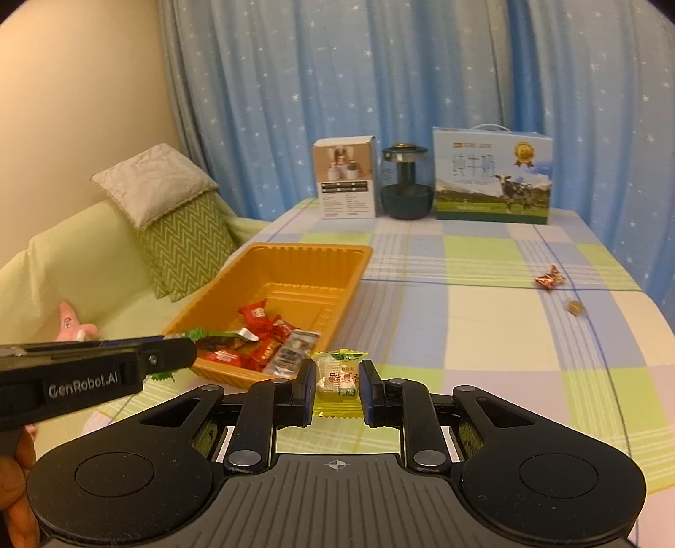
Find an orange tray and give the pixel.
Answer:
(350,264)

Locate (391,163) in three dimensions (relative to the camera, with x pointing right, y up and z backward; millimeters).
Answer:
(120, 282, -650)

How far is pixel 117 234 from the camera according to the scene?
1.060m

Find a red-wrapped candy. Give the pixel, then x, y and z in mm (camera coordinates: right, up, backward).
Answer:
(549, 277), at (336, 22, -416)

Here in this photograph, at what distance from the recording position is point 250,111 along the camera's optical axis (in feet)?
3.835

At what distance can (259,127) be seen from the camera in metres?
1.202

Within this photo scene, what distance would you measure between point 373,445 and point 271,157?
1278 mm

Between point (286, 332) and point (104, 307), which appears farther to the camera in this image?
point (104, 307)

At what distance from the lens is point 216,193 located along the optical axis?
57.98 inches

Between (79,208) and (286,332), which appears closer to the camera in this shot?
(286,332)

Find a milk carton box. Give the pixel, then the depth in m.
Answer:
[494, 177], 0.591 m

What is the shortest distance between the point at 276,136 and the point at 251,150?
0.141m

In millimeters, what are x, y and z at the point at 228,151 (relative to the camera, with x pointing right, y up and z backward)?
(-524, 674, -1353)

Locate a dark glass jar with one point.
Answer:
(406, 186)

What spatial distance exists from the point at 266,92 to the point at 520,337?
4.180 feet

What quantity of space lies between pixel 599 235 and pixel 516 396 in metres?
0.740

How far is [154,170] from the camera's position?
1106mm

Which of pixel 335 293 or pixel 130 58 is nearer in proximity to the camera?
pixel 335 293

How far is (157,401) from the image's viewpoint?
337 mm

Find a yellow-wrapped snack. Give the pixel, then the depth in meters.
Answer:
[338, 377], 0.133 meters

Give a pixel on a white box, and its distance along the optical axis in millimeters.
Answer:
(348,184), 696 millimeters

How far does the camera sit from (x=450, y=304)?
16.96 inches

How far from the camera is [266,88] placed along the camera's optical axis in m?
1.088
